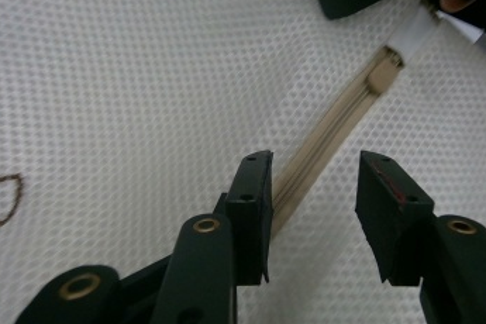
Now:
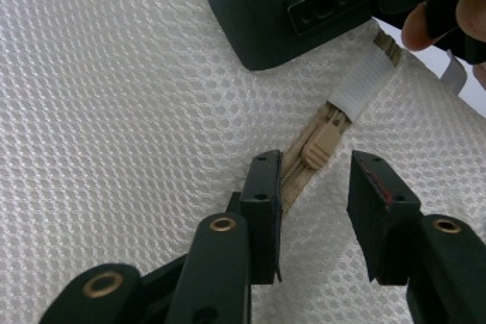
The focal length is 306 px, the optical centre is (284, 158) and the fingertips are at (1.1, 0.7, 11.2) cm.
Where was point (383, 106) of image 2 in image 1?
[430, 56]
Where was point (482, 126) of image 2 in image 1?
out of view
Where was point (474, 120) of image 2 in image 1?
out of view
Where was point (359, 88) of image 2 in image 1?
[410, 37]
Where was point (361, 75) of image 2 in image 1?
[411, 27]
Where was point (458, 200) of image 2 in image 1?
out of view
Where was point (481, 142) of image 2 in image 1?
out of view
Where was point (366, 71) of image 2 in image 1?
[416, 24]
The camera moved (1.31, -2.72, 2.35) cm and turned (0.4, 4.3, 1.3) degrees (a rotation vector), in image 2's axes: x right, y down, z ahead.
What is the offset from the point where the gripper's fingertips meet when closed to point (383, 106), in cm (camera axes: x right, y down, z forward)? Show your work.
Match in image 1: (430, 56)
Lens distortion: small
With the camera's turn undone = (430, 56) rotated by (-0.4, -4.3, -1.3) degrees = (400, 59)
Disparity in y = 59 - 106 = -47 px
Pixels from centre = 59 - 158 = -99 px
Depth = (focal length · move down - pixels from centre · move ahead) / disparity = (306 · (-2.72) - (-99) · 2.35) / (-47) = (-832.32 - (-232.65)) / (-47) = -599.67 / (-47) = 12.8 cm
Right of the camera = (x - centre x) · depth / focal length = (383 - 284) · 12.8 / 306 = 4.1 cm
Down from the camera = (y - centre y) · depth / focal length = (106 - 158) · 12.8 / 306 = -2.2 cm
From the fingertips = (right, down, depth) - fingertips = (4.1, -2.2, 12.8) - (1.1, 0.7, 11.2) = (3.0, -2.9, 1.6) cm
Is that point where the fingertips would close? no
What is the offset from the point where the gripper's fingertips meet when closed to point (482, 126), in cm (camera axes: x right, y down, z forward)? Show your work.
Match in image 1: out of view, so can't triangulate
Estimated depth ≈ 12.5 cm
Right of the camera = (x - centre x) · depth / focal length = (482 - 284) · 12.5 / 306 = 8.1 cm
Down from the camera = (y - centre y) · depth / focal length = (126 - 158) · 12.5 / 306 = -1.3 cm
From the fingertips = (right, down, depth) - fingertips = (8.1, -1.3, 12.5) - (1.1, 0.7, 11.2) = (7.0, -2.0, 1.3) cm
Is that point where the fingertips would close? no
